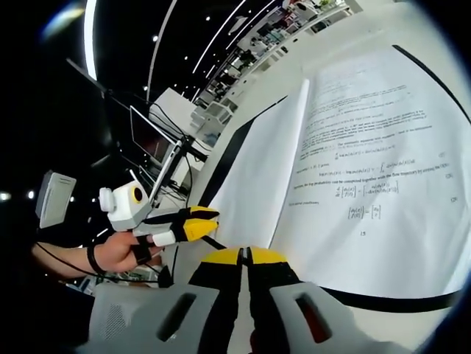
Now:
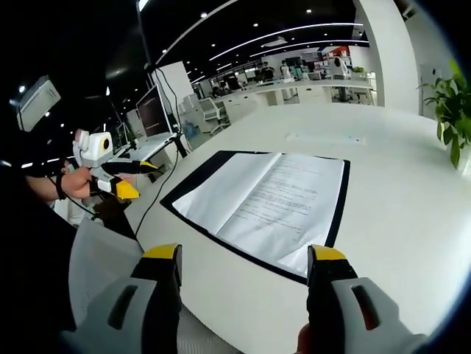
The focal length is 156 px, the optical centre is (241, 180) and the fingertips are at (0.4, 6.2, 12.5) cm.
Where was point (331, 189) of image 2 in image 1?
[413, 72]
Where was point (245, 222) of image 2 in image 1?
[320, 211]
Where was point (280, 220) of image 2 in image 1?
[397, 167]
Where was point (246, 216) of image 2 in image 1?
[314, 196]
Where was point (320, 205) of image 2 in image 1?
[430, 98]
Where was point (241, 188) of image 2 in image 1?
[281, 148]
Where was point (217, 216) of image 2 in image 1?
[257, 221]
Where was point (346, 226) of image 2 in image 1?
out of view
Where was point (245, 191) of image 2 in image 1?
[289, 150]
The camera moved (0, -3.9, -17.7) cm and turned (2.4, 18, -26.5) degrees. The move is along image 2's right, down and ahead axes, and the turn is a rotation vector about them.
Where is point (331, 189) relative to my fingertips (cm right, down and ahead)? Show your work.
Match in image 1: (413, 72)
Lens distortion: too large to triangulate
Depth by eye ≈ 28.3 cm
Right of the camera ≈ 18.6 cm
Down from the camera ≈ 1.8 cm
From the fingertips = (right, down, depth) − fingertips = (18.6, 1.8, 28.3) − (0.4, 6.2, 12.5) = (18.2, -4.4, 15.8) cm
If I closed now, would that point be between the fingertips? no
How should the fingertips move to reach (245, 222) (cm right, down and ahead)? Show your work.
Match in image 1: (320, 211)
Lens distortion: too large to triangulate
Depth by eye ≈ 28.5 cm
Right of the camera ≈ 0.7 cm
Down from the camera ≈ 7.9 cm
From the fingertips = (right, down, depth) − fingertips = (0.7, 7.9, 28.5) − (0.4, 6.2, 12.5) = (0.3, 1.7, 16.0) cm
If I closed now, would that point be between the fingertips? no
